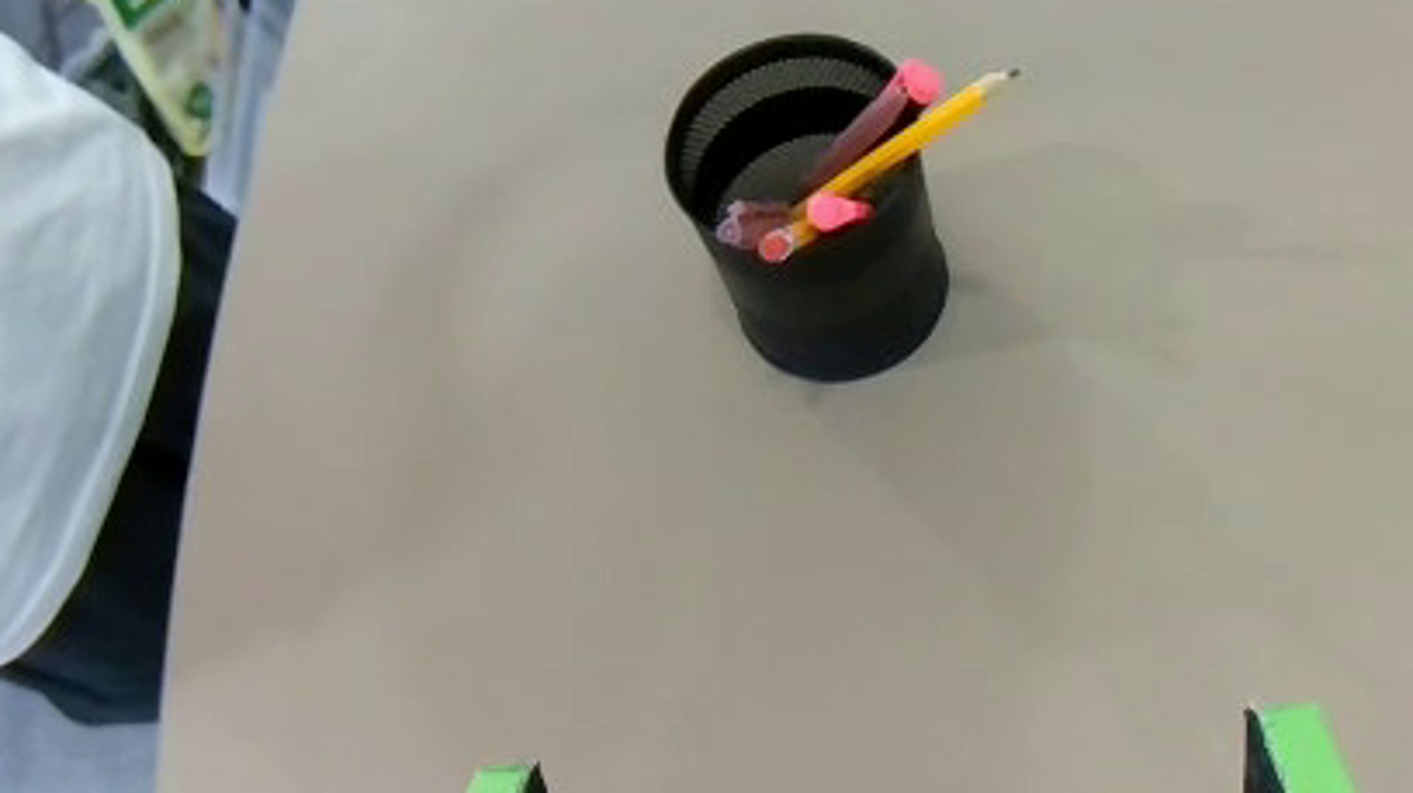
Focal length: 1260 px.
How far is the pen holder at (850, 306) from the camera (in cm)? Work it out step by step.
True span ≈ 12.4 cm
Opposite edges: (758, 46), (853, 379)
Span in the image = √((853 − 758)² + (379 − 46)²) = 346 px
Depth = focal length × true span / span in the image = 1260 × 12.4 / 346 = 45.2 cm
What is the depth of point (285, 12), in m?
1.666
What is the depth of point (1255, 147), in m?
0.477
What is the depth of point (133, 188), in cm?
62.8
